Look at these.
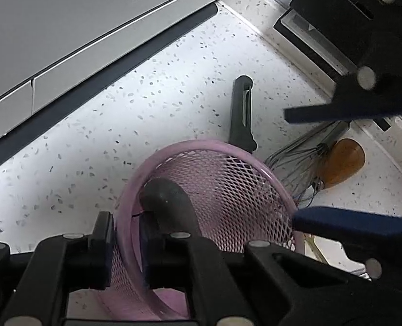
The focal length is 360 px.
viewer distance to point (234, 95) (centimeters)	32.9
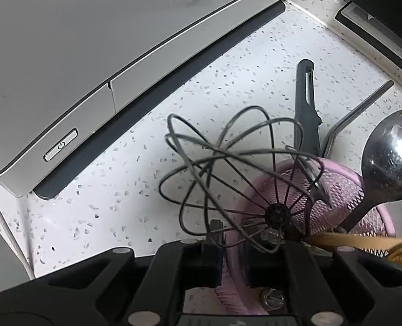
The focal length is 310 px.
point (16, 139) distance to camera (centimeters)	15.2
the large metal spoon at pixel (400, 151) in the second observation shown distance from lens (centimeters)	12.1
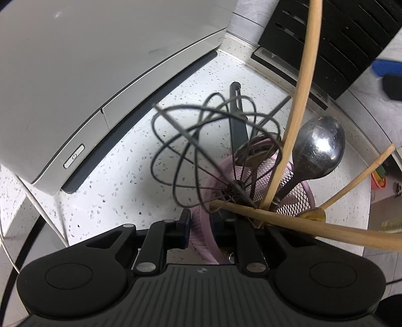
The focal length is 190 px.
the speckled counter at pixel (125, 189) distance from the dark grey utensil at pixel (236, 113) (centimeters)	17.6
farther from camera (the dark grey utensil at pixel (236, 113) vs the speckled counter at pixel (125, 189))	dark grey utensil
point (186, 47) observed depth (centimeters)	21.4
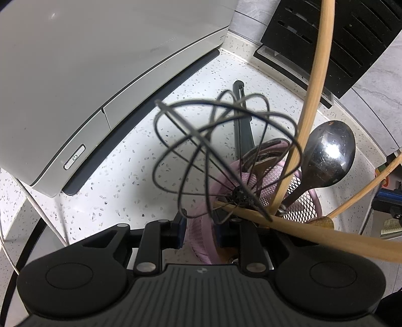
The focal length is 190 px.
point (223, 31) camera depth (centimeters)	26.1
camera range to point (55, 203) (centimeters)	16.3
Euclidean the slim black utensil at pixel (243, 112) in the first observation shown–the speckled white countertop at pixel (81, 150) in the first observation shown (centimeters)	14.3
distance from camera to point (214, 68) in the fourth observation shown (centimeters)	29.3
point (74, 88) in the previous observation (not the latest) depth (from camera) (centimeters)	10.6
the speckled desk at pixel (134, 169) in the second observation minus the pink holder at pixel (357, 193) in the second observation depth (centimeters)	9.5
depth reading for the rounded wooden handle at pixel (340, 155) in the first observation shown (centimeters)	32.6
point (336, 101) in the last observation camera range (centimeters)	28.5
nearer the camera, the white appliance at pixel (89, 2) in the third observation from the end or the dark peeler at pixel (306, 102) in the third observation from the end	white appliance
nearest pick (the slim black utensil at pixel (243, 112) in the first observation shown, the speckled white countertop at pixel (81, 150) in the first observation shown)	speckled white countertop
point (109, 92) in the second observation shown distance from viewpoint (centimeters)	20.3
